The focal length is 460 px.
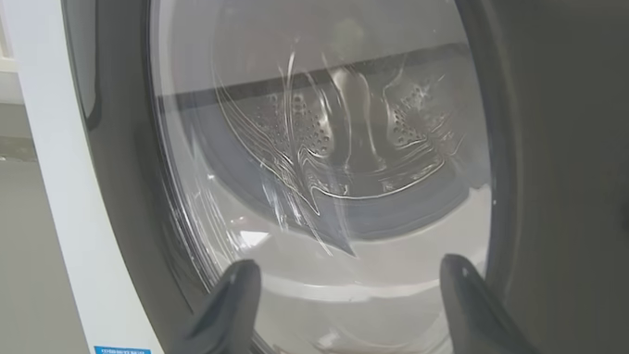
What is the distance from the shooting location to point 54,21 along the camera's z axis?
373 millimetres

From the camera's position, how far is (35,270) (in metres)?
0.867

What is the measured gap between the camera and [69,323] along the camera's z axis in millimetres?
748

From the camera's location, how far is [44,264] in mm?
881

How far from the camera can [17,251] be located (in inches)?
35.85
